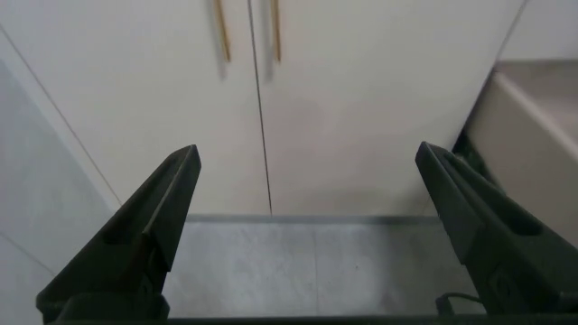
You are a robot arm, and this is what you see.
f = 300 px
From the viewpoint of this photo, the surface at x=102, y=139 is 61 centimeters away.
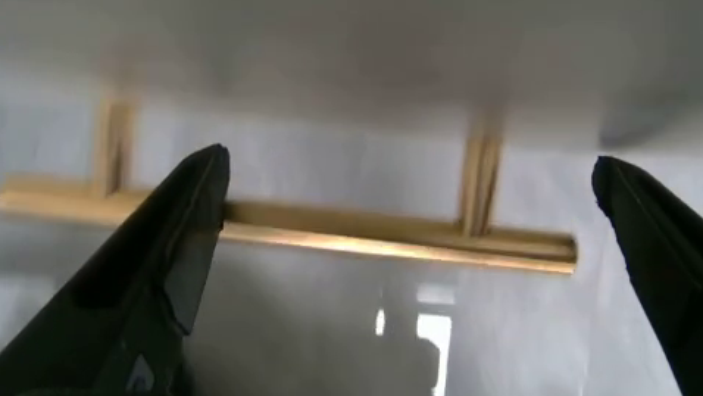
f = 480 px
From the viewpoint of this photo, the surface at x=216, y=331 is 58 centimeters away.
